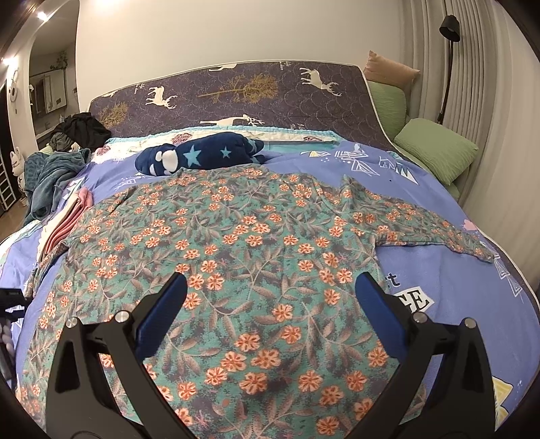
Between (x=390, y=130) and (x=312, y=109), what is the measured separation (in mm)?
547

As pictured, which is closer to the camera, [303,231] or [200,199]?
[303,231]

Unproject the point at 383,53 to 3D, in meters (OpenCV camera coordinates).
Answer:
(0.840, -1.192, 1.017)

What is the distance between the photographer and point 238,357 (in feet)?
0.45

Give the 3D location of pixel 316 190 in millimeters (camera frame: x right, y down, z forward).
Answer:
(75, -39, 331)

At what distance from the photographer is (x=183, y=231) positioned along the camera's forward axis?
0.863 ft

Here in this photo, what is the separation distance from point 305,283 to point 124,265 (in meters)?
0.21

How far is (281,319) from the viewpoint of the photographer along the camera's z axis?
0.17m

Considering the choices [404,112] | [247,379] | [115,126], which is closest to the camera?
[247,379]

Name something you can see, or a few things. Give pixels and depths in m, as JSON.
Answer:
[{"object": "navy star plush", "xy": [199, 155], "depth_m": 0.478}, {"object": "blue bedspread", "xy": [422, 189], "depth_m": 0.460}]

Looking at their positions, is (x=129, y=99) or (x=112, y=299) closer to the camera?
(x=112, y=299)

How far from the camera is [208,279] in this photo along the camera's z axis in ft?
0.66

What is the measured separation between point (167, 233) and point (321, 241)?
0.20 m

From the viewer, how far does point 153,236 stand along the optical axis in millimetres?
251

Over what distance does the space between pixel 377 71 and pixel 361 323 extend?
148.6cm

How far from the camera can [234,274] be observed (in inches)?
8.18

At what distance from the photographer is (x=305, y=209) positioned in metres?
0.31

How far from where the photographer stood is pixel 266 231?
26.6cm
